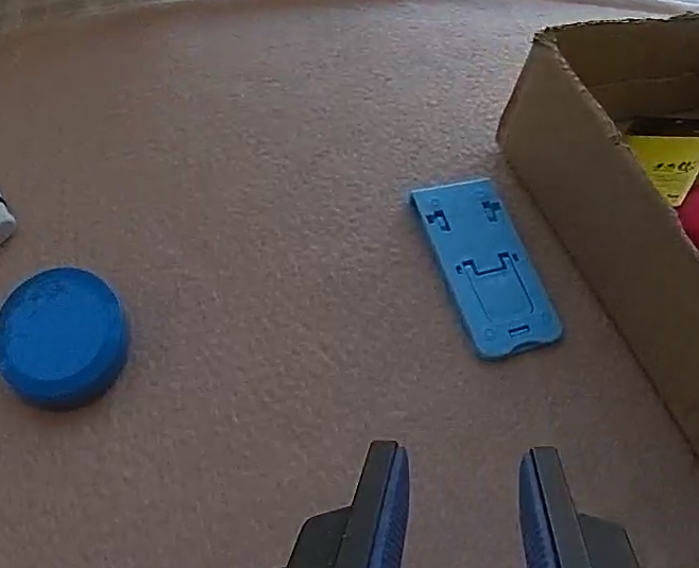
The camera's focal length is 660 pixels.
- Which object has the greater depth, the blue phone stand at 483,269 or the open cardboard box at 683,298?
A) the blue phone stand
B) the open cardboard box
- A
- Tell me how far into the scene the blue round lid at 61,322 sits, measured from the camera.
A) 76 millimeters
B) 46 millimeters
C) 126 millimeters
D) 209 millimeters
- D
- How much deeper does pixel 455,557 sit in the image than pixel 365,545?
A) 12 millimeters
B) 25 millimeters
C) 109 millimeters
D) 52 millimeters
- C
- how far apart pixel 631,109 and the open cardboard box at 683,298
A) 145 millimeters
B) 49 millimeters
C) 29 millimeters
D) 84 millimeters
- A
